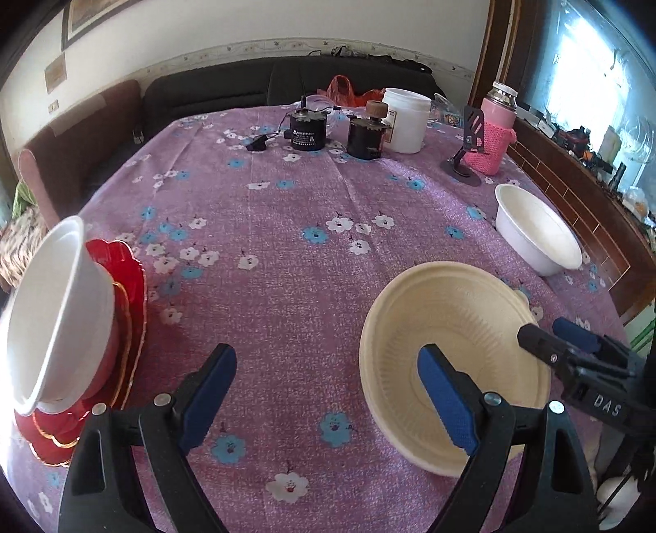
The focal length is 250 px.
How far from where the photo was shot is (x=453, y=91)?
1.258 m

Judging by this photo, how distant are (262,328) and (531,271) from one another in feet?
0.922

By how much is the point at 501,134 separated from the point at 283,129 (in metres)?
0.406

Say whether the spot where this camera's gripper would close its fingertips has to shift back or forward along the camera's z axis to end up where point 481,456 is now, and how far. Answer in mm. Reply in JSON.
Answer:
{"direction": "back", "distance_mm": 88}

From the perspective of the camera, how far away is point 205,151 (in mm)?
361

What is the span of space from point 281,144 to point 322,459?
16.93 inches

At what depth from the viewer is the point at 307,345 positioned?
176mm

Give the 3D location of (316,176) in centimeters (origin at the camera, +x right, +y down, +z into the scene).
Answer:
(-1.5, -12.9, 31.0)

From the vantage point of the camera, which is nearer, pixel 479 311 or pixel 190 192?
pixel 479 311

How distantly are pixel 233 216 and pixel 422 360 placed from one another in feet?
0.768

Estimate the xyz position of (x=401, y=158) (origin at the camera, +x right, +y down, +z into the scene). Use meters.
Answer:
(0.122, -0.194, 0.370)

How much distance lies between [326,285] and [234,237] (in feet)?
0.348

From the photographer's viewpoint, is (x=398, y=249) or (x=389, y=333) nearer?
(x=389, y=333)

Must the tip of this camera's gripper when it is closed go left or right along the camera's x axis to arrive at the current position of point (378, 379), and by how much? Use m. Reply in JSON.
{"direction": "right", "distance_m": 0.027}

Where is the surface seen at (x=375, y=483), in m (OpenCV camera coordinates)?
(0.030, 0.130, 0.117)

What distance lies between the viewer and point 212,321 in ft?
0.591

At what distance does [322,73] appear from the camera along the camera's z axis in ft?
3.416

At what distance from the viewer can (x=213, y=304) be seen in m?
0.189

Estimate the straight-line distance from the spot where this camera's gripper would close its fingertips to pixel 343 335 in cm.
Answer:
5.4

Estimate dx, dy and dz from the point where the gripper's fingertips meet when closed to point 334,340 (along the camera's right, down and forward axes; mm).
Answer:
(5, 12, 49)

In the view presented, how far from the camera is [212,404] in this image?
7.7 centimetres

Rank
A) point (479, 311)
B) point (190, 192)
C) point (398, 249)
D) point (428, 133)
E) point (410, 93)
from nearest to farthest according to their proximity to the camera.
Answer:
point (479, 311)
point (398, 249)
point (190, 192)
point (410, 93)
point (428, 133)

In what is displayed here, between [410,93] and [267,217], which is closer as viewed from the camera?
[267,217]

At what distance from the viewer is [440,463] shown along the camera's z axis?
92 millimetres

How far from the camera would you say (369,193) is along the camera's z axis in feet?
0.963

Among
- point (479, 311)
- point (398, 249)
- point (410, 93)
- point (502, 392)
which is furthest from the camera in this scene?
point (410, 93)

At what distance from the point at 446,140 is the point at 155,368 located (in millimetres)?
643
